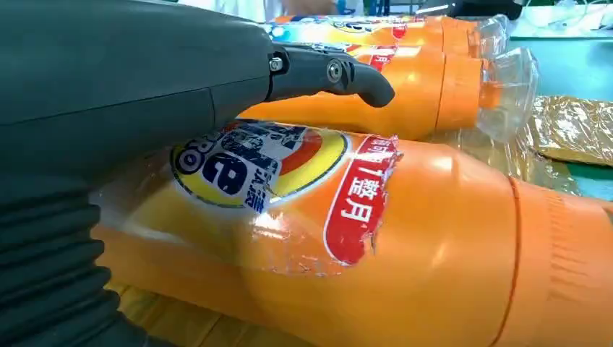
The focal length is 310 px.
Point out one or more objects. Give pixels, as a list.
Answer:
- bottle (405, 239)

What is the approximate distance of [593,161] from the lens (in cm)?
20.7

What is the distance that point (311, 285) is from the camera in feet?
0.290
